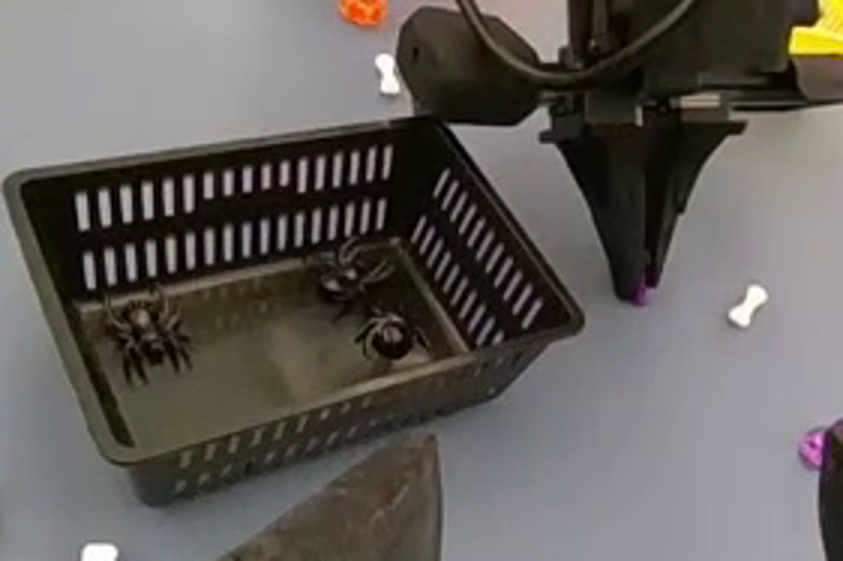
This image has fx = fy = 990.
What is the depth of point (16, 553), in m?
0.277
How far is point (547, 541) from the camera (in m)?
0.332
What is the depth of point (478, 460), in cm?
34.5
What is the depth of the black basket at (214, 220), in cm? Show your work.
True span ≈ 10.9 cm
Edge pixels: (256, 142), (353, 442)
Span in the image = √((353 - 256)² + (442 - 142)²) = 315 px
Depth = focal length · true span / span in the image = 990 · 10.9 / 315 = 34.3 cm
